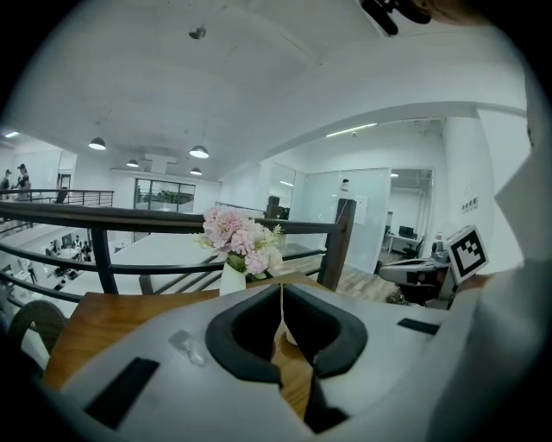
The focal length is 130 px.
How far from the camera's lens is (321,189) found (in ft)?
11.84

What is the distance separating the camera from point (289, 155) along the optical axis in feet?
11.62

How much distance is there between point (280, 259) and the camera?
0.29 metres

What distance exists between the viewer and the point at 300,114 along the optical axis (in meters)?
1.61

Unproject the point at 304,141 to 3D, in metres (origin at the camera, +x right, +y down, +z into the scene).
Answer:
(0.391, -1.182, 1.748)

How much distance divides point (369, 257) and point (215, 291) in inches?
119.84

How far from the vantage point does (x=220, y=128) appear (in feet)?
10.48

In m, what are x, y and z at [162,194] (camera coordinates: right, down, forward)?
(-5.398, -1.199, 4.828)

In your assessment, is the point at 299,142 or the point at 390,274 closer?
the point at 390,274

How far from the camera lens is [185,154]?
14.088ft

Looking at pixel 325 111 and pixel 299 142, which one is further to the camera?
pixel 299 142

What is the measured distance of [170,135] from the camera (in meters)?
3.23

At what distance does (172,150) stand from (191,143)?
104.3cm

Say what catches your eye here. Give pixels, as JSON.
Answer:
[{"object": "case", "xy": [291, 331]}]

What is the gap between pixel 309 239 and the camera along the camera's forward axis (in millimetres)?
3564

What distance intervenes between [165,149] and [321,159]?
5778 mm

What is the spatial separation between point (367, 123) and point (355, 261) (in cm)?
272.4

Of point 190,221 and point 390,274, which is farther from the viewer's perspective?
point 190,221
